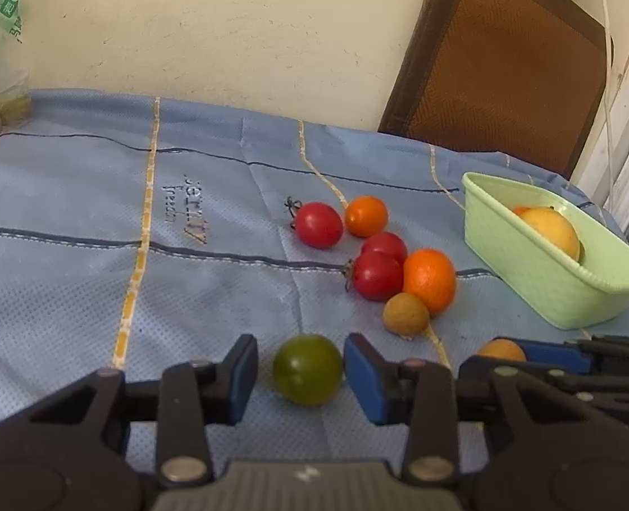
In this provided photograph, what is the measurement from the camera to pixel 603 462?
0.170 feet

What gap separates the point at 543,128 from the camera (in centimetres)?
54.4

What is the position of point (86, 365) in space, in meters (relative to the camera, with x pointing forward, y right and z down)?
(0.145, -0.091, 0.045)

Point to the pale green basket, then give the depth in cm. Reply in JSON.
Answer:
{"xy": [545, 277], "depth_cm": 26.5}

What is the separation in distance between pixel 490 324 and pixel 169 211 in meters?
0.219

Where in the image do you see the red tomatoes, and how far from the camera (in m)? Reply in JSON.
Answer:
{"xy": [376, 275], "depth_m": 0.229}

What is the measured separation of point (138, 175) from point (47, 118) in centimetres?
17.6

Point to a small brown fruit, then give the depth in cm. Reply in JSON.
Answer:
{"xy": [405, 314], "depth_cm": 21.3}

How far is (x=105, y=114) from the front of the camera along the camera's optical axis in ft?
1.231

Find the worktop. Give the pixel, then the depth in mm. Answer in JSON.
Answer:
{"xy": [17, 220], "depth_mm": 200}

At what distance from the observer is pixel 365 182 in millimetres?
420

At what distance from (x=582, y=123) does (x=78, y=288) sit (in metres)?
0.712

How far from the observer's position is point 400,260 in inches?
9.93

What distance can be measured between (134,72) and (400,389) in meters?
0.422

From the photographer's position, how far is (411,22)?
0.427 m

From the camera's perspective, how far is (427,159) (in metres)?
0.478

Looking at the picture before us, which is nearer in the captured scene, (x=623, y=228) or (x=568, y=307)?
(x=568, y=307)

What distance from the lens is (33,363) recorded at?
13.6 cm

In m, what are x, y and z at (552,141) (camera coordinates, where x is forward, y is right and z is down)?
(0.565, 0.375, -0.176)

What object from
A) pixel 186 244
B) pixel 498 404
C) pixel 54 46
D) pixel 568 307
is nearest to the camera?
pixel 498 404

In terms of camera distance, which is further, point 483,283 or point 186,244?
point 483,283
